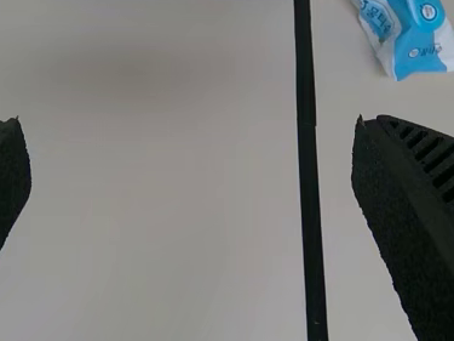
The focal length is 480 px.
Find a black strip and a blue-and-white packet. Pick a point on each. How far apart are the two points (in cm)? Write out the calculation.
Black strip: pixel (308, 162), depth: about 45.5 cm
Blue-and-white packet: pixel (403, 18), depth: about 46.5 cm
Gap in the image plane: about 16.9 cm
Depth gap = 46.5 - 45.5 = 1.0 cm
Straight-line distance = sqrt(gap in the image plane^2 + depth gap^2) = sqrt(16.9^2 + 1.0^2) = 16.9 cm
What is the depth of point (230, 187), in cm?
43.8
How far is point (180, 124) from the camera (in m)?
0.46
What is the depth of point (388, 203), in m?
0.09
